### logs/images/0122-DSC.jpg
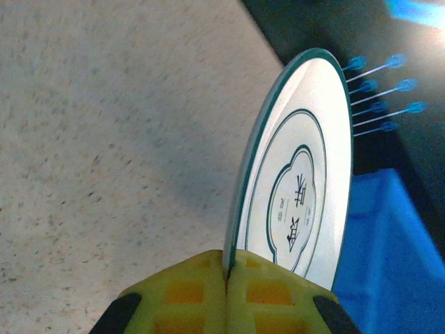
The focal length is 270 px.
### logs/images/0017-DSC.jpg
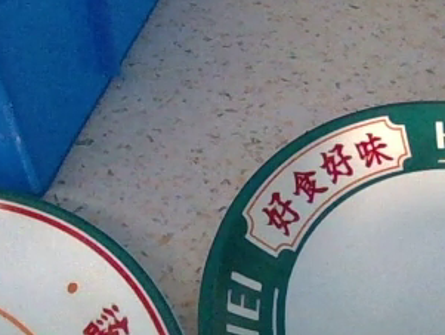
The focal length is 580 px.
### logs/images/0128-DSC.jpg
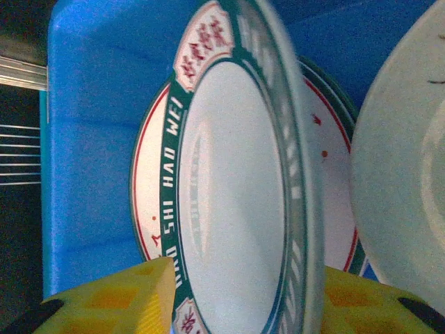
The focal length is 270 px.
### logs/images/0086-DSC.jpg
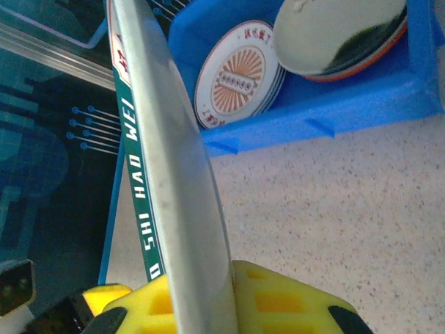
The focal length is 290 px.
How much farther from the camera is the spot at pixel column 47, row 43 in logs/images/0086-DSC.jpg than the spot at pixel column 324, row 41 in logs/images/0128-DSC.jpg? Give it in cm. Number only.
57.0
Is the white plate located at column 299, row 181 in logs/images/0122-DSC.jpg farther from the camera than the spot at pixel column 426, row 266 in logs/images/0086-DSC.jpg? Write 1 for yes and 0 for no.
0
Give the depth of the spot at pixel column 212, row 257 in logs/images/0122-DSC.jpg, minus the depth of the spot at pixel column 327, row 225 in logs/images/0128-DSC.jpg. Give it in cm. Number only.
-4.7
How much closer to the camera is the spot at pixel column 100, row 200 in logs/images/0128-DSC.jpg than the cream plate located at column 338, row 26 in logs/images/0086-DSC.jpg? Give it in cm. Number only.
11.3
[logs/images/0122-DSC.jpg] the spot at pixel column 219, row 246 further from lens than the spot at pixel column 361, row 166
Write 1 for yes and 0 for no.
0
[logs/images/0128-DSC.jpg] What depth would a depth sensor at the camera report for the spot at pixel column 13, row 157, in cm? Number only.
52.0
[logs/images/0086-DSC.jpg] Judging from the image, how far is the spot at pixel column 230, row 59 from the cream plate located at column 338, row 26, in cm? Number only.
18.3
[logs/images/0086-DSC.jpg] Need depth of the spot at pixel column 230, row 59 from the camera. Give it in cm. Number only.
46.0
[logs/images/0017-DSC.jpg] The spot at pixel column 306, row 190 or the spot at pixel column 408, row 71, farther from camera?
spot at pixel column 408, row 71
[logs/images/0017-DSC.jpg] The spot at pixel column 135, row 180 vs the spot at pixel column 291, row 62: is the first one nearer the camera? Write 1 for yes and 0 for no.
1
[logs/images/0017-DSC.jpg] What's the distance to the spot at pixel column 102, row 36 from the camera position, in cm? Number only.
22.7
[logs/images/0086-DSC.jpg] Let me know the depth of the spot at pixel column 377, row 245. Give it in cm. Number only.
26.7
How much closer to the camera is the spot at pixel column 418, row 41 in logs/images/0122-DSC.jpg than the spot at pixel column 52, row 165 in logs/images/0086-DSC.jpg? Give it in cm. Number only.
42.4
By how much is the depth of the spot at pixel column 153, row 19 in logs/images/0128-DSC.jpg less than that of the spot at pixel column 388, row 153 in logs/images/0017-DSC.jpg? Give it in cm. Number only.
5.3
